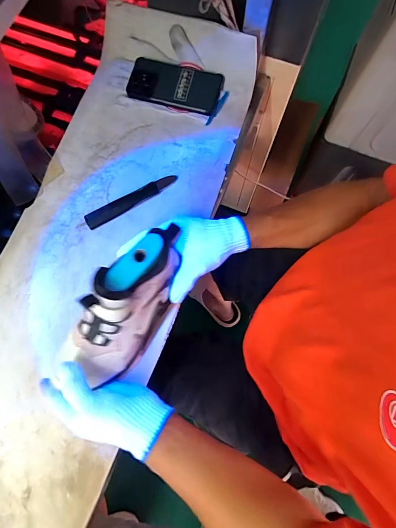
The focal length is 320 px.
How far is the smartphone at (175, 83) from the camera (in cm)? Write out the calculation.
Edge pixels: (130, 75), (219, 96)
True size across the view ≈ 16.7 cm
Size in the image = √((219 - 130)² + (96 - 75)²) = 91 px
Distance from the camera = focal length · true size / size in the image = 320 · 16.7 / 91 = 58.7 cm
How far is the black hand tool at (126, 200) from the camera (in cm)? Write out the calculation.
Edge pixels: (86, 224), (177, 177)
True size across the view ≈ 17.3 cm
Size in the image = √((177 - 86)² + (224 - 177)²) = 102 px
Distance from the camera = focal length · true size / size in the image = 320 · 17.3 / 102 = 54.3 cm
